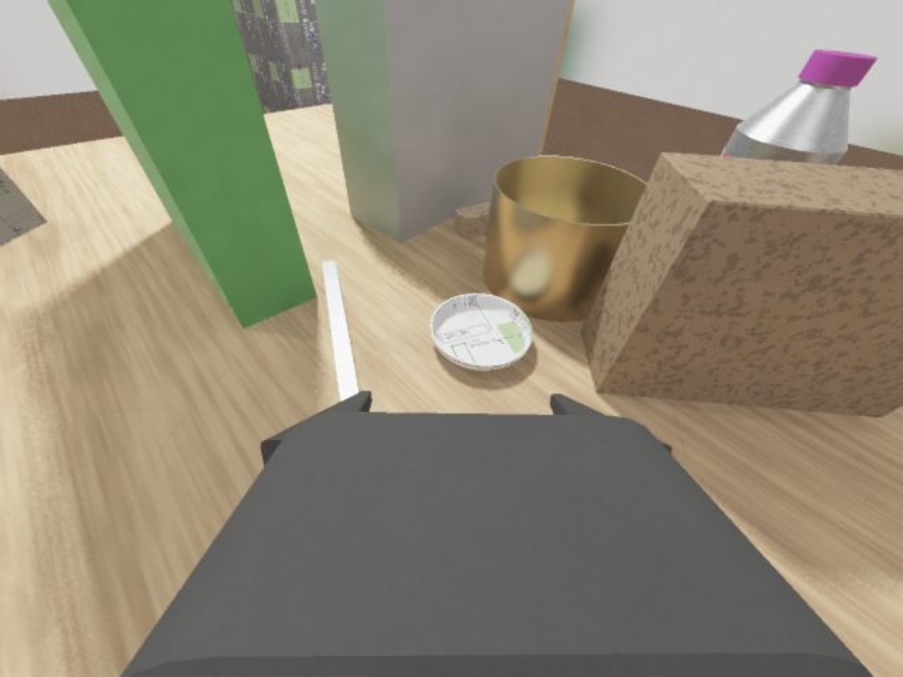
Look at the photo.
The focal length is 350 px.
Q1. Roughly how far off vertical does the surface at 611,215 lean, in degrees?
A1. 1

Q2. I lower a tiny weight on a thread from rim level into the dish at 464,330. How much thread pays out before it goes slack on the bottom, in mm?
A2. 9

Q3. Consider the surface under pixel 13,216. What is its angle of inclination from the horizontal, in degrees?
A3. 90

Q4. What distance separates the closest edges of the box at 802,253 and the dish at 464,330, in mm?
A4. 36

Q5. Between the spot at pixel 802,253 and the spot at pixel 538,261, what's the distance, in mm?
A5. 114

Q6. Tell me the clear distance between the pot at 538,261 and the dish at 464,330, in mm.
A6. 8

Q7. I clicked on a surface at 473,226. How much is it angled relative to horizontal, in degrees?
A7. 89

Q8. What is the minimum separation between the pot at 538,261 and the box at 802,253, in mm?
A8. 11

